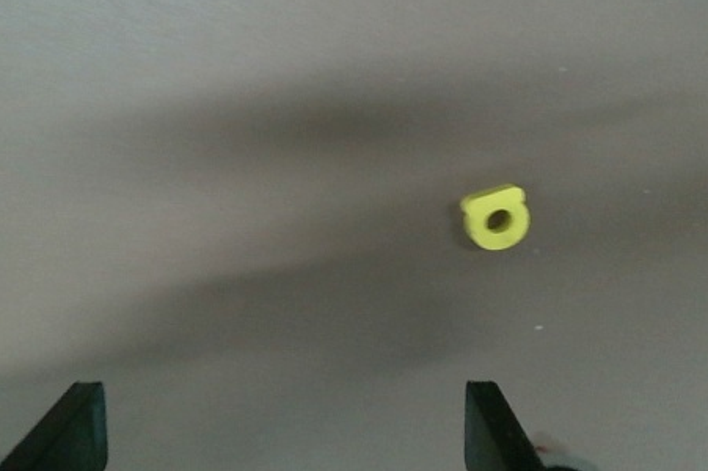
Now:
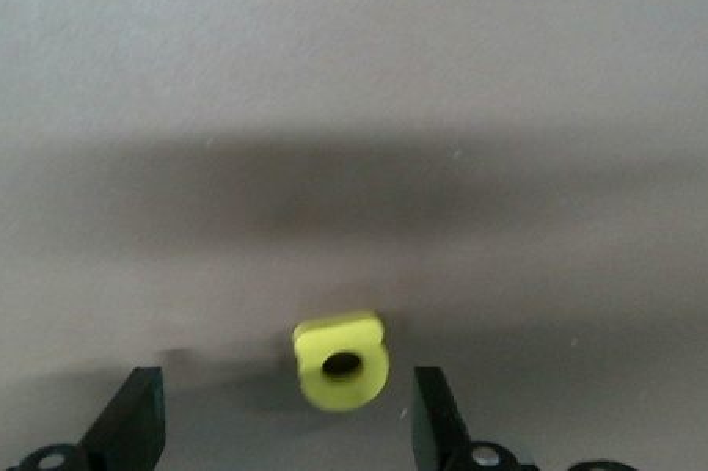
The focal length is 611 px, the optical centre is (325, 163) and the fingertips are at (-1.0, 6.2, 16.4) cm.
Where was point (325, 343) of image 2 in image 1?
[485, 206]
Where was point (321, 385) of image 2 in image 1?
[485, 233]
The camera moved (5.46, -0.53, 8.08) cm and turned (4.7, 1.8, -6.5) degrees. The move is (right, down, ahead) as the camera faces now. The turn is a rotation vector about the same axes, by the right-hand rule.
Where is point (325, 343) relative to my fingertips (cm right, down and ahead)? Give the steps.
In image 1: (485, 206)
Lens distortion: small
With the camera's turn undone = (485, 206) rotated by (-4.7, -1.8, 6.5) degrees = (457, 273)
Shift in x = 457 − 325 = 132 px
Pixels from centre = 457 − 325 = 132 px
Depth = (focal length × move right − pixels from centre × move ahead) / shift = (611 × 5.46 − 132 × 8.08) / 132 = (3336.06 − 1066.56) / 132 = 2269.5 / 132 = 17.2 cm
Right of the camera = (x − centre x) × depth / focal length = (325 − 325) × 17.2 / 611 = 0.0 cm
Down from the camera = (y − centre y) × depth / focal length = (343 − 163) × 17.2 / 611 = 5.1 cm
Offset = (right, down, depth) − fingertips = (0.0, 5.1, 17.2) − (-1.0, 6.2, 16.4) = (1.0, -1.1, 0.8) cm
Would the fingertips close on that exact spot? maybe
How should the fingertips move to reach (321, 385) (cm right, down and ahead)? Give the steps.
In image 1: (485, 233)
Lens distortion: small
With the camera's turn undone = (485, 233) rotated by (-4.7, -1.8, 6.5) degrees = (455, 300)
Shift in x = 455 − 321 = 134 px
Pixels from centre = 455 − 325 = 130 px
Depth = (focal length × move right − pixels from centre × move ahead) / shift = (611 × 5.46 − 130 × 8.08) / 134 = (3336.06 − 1050.4) / 134 = 2285.66 / 134 = 17.1 cm
Right of the camera = (x − centre x) × depth / focal length = (321 − 325) × 17.1 / 611 = -0.1 cm
Down from the camera = (y − centre y) × depth / focal length = (385 − 163) × 17.1 / 611 = 6.2 cm
Offset = (right, down, depth) − fingertips = (-0.1, 6.2, 17.1) − (-1.0, 6.2, 16.4) = (0.9, 0.0, 0.7) cm
Would the fingertips close on that exact spot? maybe
